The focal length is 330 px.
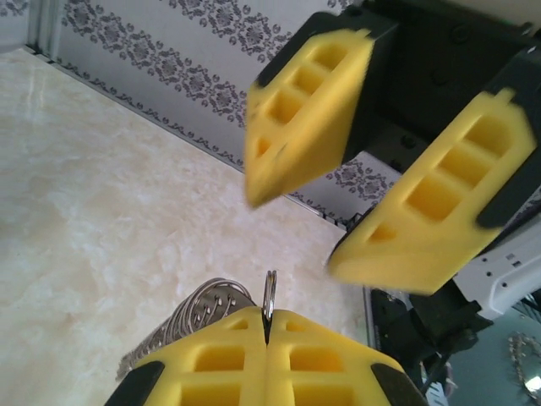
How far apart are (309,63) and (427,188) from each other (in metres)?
0.055

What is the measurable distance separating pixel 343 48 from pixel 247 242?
41.4 cm

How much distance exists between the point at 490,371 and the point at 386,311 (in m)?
0.228

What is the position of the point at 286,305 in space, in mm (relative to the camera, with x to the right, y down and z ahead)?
(30, 136, 454)

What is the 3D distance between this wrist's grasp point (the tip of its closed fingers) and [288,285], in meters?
0.399

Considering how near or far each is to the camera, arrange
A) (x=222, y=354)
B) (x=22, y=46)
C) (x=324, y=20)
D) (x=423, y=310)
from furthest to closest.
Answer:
(x=22, y=46)
(x=423, y=310)
(x=324, y=20)
(x=222, y=354)

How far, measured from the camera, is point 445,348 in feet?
1.371

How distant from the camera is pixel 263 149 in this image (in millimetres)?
105

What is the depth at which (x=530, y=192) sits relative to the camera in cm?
7.8

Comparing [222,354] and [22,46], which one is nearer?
[222,354]

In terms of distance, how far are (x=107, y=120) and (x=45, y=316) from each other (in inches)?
13.83

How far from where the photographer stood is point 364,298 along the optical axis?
0.548 metres

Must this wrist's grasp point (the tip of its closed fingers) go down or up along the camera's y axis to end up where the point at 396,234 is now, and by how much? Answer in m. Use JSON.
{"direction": "up", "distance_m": 0.027}

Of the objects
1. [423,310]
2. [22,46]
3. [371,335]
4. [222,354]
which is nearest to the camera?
[222,354]

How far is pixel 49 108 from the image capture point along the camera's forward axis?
49.9 centimetres

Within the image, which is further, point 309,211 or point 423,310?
point 309,211

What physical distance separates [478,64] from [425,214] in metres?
0.058

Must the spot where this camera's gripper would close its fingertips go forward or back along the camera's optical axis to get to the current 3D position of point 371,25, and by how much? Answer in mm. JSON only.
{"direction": "forward", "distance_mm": 19}

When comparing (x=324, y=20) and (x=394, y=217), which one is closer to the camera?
(x=394, y=217)

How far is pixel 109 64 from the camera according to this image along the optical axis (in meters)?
0.654

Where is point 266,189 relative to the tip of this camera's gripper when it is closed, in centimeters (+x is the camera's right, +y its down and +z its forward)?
(0.0, -3.9, 1.5)

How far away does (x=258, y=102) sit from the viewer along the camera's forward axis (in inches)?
4.25

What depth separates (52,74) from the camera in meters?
0.562

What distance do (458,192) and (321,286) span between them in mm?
454

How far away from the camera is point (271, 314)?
8.7 cm

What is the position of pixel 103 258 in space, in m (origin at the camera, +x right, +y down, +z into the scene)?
(-0.181, 0.059, 0.371)

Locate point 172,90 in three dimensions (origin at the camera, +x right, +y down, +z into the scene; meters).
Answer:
(-0.183, -0.231, 0.661)
